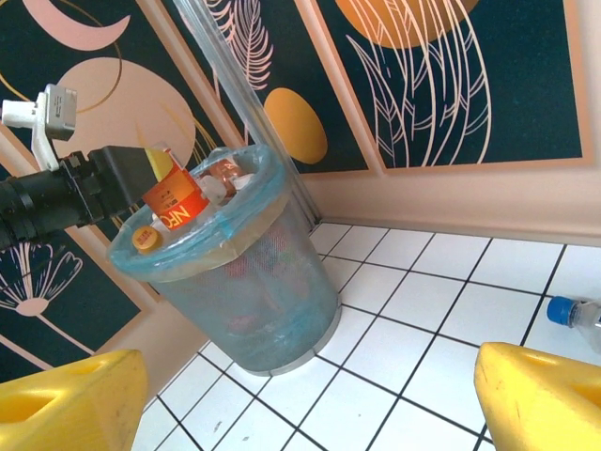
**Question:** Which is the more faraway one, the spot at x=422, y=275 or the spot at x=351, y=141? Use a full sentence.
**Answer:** Between the spot at x=351, y=141 and the spot at x=422, y=275, the one that lies farther from the camera is the spot at x=351, y=141.

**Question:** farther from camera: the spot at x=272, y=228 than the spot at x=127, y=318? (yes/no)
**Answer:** No

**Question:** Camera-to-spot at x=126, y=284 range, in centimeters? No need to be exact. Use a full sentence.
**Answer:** The camera is separated from the spot at x=126, y=284 by 70 centimeters.

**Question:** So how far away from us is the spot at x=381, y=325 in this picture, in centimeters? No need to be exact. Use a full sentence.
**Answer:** The image puts the spot at x=381, y=325 at a depth of 56 centimeters.

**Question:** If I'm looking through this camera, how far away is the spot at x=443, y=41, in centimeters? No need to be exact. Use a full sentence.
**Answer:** The estimated depth of the spot at x=443, y=41 from the camera is 48 centimeters.

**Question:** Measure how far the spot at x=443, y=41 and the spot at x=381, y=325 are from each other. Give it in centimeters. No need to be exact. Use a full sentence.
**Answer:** Between the spot at x=443, y=41 and the spot at x=381, y=325, the distance is 40 centimeters.

